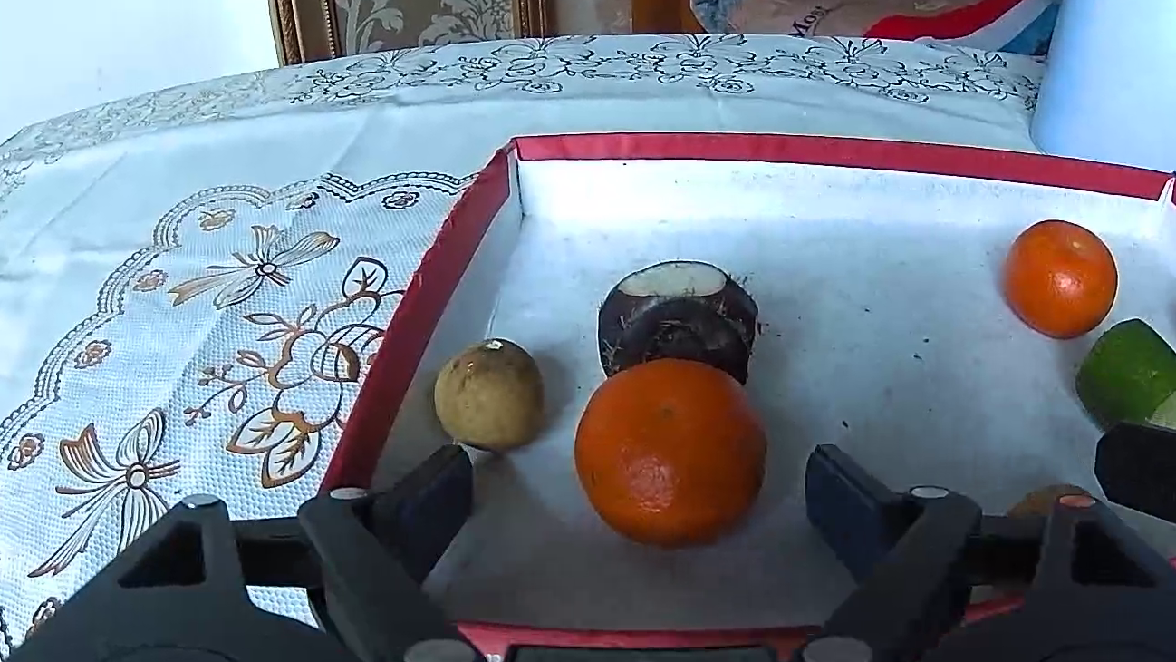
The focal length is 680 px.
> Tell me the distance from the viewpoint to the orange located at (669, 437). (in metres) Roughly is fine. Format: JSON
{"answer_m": 0.14}
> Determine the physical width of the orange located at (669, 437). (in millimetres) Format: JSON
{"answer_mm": 41}
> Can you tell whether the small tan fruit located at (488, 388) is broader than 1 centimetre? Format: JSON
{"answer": true}
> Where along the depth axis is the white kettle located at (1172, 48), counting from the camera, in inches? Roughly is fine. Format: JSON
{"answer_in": 10}
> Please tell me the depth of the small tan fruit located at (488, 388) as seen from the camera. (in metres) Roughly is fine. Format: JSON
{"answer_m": 0.16}
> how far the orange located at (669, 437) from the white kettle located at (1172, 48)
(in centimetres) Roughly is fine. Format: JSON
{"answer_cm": 34}
